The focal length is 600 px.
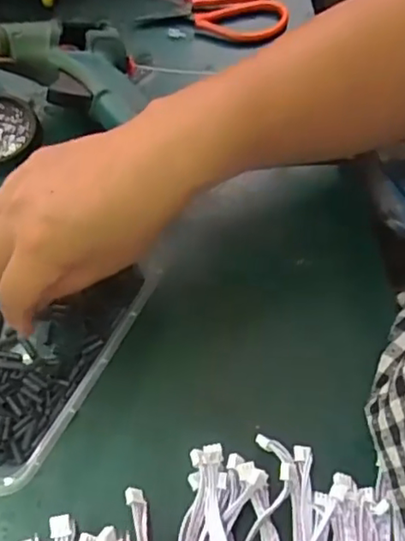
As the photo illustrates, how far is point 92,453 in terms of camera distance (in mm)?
320

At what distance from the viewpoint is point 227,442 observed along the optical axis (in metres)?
0.326

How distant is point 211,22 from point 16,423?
0.329 metres

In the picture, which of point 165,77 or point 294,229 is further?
point 165,77

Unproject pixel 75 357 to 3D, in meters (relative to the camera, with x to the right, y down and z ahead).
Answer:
(-0.073, 0.050, 0.340)

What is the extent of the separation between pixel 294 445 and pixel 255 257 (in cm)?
11.9

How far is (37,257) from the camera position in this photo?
0.276 meters

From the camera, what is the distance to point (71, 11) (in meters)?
0.483

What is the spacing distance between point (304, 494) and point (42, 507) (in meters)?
0.136

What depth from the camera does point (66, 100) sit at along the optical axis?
38.0 centimetres

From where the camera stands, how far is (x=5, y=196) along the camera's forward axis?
0.292 metres

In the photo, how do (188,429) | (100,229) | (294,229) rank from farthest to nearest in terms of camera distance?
(294,229) → (188,429) → (100,229)

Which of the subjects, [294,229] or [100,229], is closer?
[100,229]

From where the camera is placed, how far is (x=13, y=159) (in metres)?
0.413

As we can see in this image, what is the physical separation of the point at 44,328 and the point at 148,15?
0.266 m

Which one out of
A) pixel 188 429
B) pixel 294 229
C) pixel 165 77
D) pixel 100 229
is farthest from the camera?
pixel 165 77

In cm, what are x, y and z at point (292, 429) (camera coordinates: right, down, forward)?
(4.8, 8.7, 32.9)

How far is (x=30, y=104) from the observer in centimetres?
43.9

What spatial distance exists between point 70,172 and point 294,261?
0.160 m

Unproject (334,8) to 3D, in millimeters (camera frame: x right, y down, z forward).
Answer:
(68, -137, 326)

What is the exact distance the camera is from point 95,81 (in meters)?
0.388

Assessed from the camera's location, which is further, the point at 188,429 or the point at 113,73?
the point at 113,73

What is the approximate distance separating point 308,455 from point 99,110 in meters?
0.242
